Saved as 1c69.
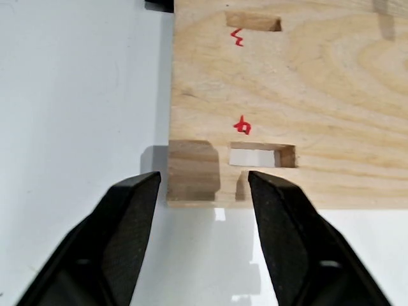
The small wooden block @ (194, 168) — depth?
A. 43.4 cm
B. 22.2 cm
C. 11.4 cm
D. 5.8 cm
C
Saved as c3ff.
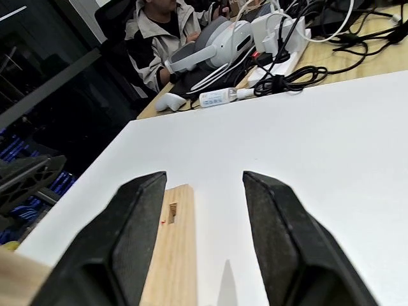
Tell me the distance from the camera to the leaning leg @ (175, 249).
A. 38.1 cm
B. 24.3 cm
B
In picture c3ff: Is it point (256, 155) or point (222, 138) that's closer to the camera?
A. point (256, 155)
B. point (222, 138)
A
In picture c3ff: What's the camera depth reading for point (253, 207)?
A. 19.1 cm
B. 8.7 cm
B
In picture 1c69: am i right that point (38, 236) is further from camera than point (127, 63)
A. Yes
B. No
B
